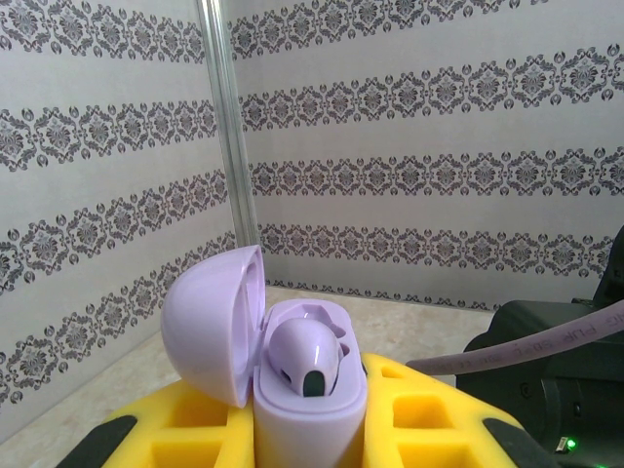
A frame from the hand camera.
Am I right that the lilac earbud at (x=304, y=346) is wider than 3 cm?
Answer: no
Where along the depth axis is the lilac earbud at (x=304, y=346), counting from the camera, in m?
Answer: Maybe 0.073 m.
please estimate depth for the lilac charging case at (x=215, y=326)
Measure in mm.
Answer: Close to 69 mm.
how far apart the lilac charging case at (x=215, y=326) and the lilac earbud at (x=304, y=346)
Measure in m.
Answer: About 0.017 m.
